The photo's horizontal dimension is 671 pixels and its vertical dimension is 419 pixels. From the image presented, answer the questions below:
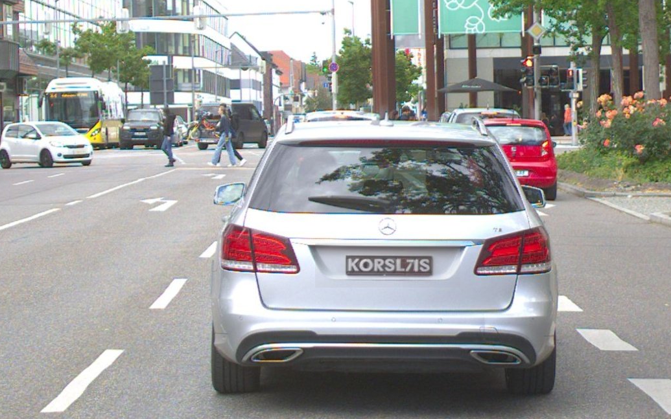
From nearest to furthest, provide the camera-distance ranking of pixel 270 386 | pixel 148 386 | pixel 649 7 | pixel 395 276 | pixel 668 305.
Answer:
pixel 395 276, pixel 270 386, pixel 148 386, pixel 668 305, pixel 649 7

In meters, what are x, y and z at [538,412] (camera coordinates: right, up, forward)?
(1.02, -1.02, 11.22)

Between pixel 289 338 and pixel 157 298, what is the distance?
745cm

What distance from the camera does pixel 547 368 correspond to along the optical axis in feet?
35.5

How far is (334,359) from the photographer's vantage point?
10762 mm

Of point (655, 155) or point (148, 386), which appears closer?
point (148, 386)

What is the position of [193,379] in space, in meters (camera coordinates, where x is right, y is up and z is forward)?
(-0.83, -0.98, 13.02)

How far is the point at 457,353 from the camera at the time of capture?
10724 millimetres

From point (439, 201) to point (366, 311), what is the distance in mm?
702

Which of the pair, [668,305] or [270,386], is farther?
[668,305]

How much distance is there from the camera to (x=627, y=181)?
42.1 m

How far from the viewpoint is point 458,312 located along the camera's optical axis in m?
10.8

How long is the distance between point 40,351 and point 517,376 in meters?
4.43

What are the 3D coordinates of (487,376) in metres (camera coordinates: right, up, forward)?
(0.74, -0.80, 10.79)

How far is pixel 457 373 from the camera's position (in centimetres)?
1078

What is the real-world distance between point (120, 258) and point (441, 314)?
1279cm

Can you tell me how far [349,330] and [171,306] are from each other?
694cm

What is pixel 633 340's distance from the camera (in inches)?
594

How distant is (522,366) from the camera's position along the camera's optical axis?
10817 mm

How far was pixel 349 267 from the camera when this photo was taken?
10.7m

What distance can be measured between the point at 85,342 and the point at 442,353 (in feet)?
15.2

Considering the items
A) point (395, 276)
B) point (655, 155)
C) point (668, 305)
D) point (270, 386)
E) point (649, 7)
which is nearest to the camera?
point (395, 276)

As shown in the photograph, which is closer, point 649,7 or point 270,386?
point 270,386
